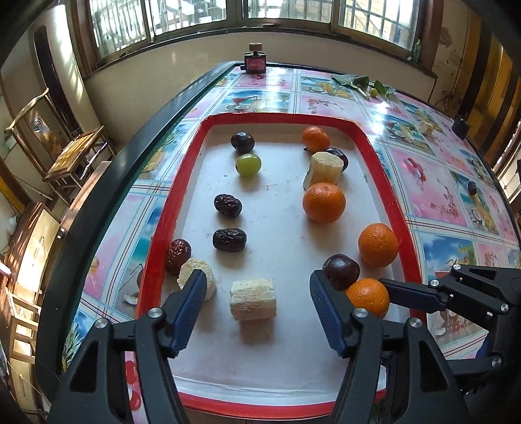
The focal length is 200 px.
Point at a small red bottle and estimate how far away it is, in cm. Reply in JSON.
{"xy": [256, 58], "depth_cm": 38.6}
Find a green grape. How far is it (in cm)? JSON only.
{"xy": [248, 164], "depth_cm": 18.9}
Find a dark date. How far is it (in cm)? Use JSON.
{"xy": [227, 239], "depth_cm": 14.8}
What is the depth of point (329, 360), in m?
0.111
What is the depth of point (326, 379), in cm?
10.3
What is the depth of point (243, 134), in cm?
21.1
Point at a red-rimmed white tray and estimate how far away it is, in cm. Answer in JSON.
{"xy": [277, 368], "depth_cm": 11.0}
